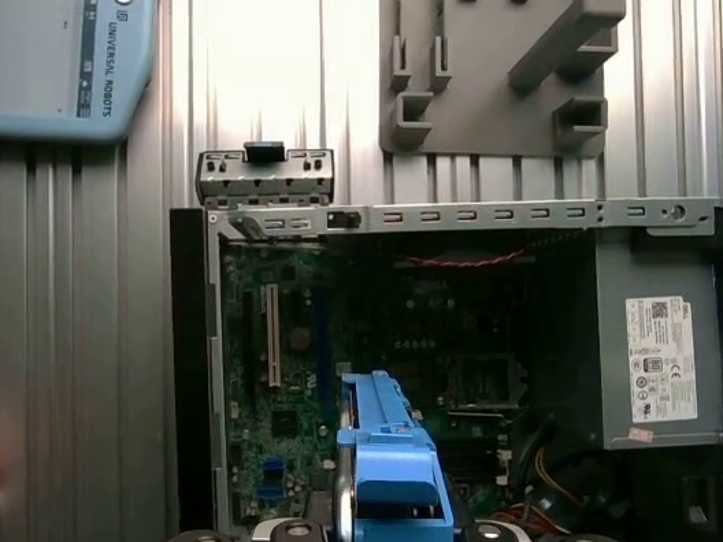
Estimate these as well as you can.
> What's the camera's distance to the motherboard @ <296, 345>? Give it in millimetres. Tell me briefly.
The z-distance from the camera to the motherboard @ <296, 345> is 456 millimetres.
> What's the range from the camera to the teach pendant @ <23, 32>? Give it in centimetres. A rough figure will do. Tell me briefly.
In camera coordinates, the teach pendant @ <23, 32> has a depth of 44 centimetres.
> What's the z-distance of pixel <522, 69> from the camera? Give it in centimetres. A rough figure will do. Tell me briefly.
The camera sees pixel <522, 69> at a depth of 47 centimetres.
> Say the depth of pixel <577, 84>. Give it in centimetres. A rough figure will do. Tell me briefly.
From the lens, pixel <577, 84> is about 51 centimetres away.
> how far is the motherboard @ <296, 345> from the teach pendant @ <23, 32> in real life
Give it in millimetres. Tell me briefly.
Taking depth into account, the teach pendant @ <23, 32> and the motherboard @ <296, 345> are 347 millimetres apart.
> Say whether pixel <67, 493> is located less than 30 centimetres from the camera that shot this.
No
